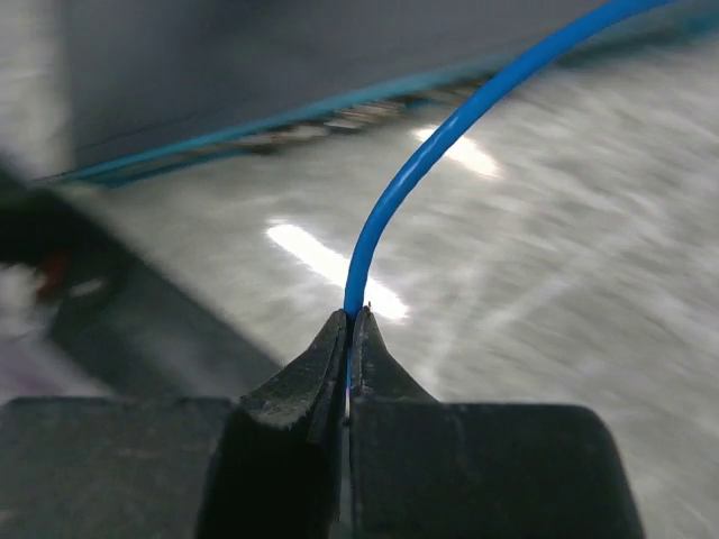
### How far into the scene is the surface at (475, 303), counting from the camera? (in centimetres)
28.7 cm

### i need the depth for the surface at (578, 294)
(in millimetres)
268 mm

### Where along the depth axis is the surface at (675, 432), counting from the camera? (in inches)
10.0 in

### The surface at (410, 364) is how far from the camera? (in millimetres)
300 mm

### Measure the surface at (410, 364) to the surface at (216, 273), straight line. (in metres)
0.166 m

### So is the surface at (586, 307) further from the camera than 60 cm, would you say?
no

